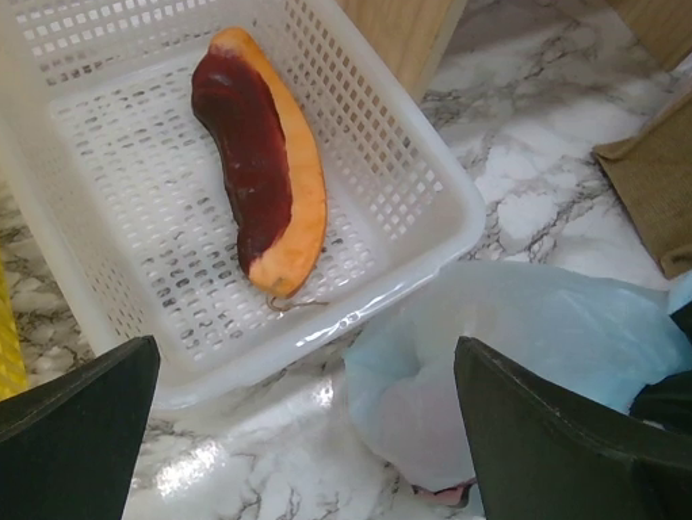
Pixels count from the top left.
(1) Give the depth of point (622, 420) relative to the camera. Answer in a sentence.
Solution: From the lens, point (622, 420) is about 8.9 cm away.
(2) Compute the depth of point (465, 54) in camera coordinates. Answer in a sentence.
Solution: In camera coordinates, point (465, 54) has a depth of 57.4 cm.
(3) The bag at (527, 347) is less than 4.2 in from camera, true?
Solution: No.
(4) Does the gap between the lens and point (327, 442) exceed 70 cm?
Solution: No.
